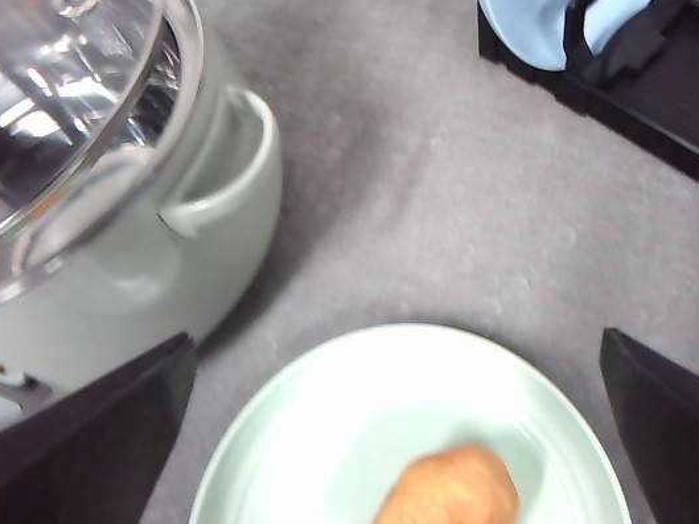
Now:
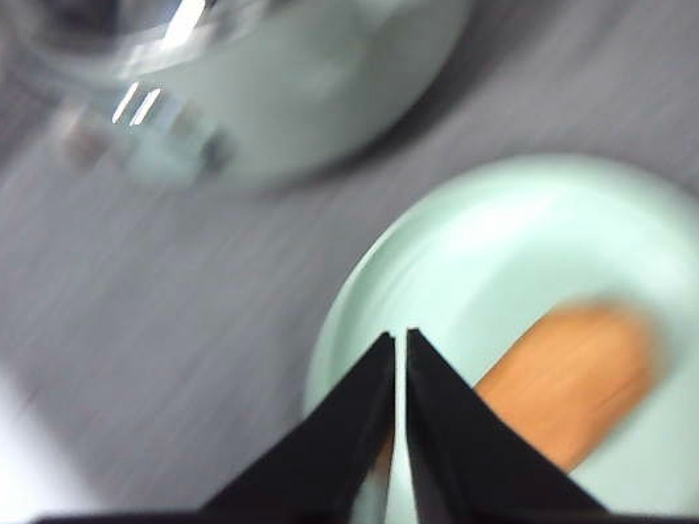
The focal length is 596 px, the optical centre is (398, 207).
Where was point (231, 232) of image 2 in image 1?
hidden
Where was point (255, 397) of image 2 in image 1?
out of view
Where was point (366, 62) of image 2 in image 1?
[183, 268]
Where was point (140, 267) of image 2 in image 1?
out of view
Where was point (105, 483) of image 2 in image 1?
out of view
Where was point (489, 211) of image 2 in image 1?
[332, 381]
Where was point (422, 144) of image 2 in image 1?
[259, 324]
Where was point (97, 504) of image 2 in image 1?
out of view
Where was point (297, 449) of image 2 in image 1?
on the gripper
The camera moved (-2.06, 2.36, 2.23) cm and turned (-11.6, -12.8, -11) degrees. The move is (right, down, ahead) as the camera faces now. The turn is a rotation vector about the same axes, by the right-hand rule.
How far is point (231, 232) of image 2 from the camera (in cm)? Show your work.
Match in image 1: hidden, so can't triangulate
Depth ≈ 36.3 cm
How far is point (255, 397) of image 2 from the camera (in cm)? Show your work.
Match in image 1: out of view, so can't triangulate
Depth ≈ 32.4 cm
